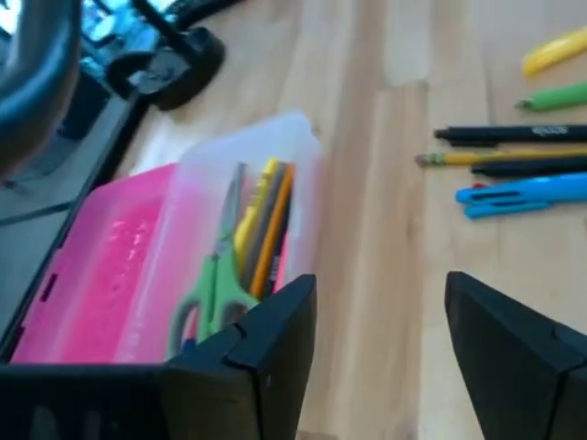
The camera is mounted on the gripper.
(1) Which way, left or right in the camera's view, would the black pen near column 465, row 136 move if kicked on the side turned toward the green-handled scissors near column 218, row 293?
Solution: right
(2) With zero at the image's left edge, would a horizontal ruler reading at the green-handled scissors exceed one at the blue pen near column 531, row 194?
Solution: no
(3) Would a sideways shift to the camera's right take the gripper away from or toward the black pen near column 465, row 136?
Solution: toward
(4) If I flick the blue pen near column 531, row 194 sideways toward whichever left-or-right border of the image is closest, does it go left or right?
Solution: right
